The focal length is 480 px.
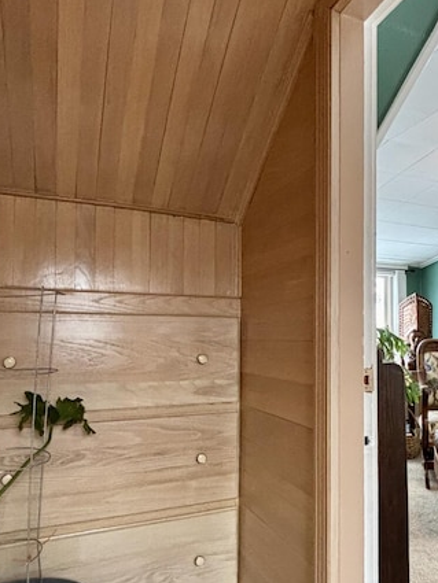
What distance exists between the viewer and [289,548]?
146 centimetres

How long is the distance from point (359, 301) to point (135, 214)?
99 centimetres

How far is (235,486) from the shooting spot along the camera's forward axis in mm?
1914

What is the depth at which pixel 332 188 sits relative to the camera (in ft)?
4.27

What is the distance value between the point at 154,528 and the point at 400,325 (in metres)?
4.72

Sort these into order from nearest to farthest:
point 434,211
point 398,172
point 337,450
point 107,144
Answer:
point 337,450 → point 107,144 → point 398,172 → point 434,211

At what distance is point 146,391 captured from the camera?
6.13 feet

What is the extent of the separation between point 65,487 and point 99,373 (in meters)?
0.41

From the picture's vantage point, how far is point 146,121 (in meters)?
1.68

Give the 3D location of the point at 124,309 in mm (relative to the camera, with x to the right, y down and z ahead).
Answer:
(-337, 78, 1874)

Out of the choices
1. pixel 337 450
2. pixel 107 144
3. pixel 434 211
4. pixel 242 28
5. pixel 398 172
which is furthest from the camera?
pixel 434 211

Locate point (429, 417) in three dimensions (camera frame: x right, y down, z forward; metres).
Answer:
(1.78, 1.08, 3.78)

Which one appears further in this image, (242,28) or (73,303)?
(73,303)

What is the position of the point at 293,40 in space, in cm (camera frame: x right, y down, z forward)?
(24, -76, 152)

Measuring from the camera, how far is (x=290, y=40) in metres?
1.52

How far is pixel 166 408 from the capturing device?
6.18 feet

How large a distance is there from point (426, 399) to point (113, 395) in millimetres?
2920

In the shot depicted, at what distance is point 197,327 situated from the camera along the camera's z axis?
1.96 m

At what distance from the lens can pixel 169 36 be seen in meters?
1.47

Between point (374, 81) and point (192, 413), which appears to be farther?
point (192, 413)

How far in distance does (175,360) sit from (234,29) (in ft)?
3.74

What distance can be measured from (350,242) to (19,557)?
1.50 m

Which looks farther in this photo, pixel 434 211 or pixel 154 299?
pixel 434 211
